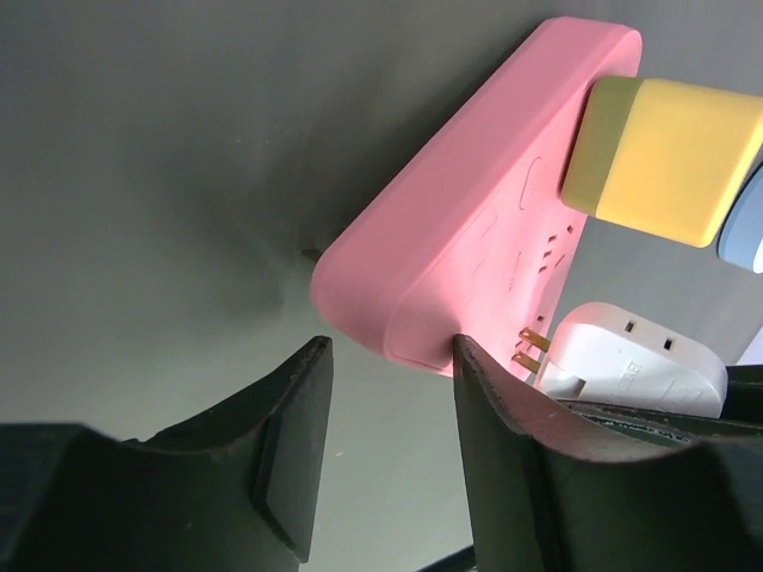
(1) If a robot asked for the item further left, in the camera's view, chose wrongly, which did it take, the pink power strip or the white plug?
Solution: the white plug
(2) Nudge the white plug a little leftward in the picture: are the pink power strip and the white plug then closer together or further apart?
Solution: closer together
